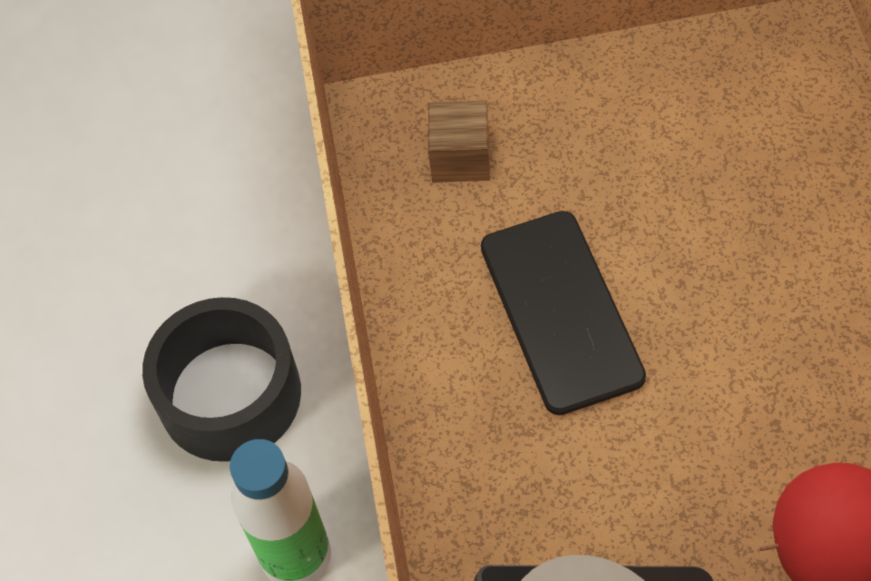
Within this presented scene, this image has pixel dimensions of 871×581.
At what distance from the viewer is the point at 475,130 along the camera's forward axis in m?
1.043

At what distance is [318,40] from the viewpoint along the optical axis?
3.538ft

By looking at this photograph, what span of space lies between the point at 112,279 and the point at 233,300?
11.8cm

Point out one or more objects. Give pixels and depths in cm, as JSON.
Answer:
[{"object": "bottle", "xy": [278, 513], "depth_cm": 84.4}]

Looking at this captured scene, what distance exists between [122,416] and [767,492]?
0.415 metres

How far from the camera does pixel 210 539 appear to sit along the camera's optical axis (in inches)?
37.68

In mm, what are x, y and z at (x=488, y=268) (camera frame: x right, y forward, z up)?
(36, 1032, 15)

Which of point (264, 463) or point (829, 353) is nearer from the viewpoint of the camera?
point (264, 463)

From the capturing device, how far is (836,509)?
33.55 inches

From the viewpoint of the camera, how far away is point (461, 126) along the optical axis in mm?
1045

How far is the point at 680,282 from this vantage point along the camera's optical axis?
1021 mm

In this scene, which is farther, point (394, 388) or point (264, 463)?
point (394, 388)

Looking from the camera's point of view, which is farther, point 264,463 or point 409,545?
point 409,545

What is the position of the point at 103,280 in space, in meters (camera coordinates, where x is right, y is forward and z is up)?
(-0.228, 1.055, 0.007)

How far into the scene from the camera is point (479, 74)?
1.116 metres

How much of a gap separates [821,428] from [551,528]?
183 millimetres

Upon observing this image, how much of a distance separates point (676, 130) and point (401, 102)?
0.198 m

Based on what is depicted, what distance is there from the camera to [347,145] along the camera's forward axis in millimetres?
1093
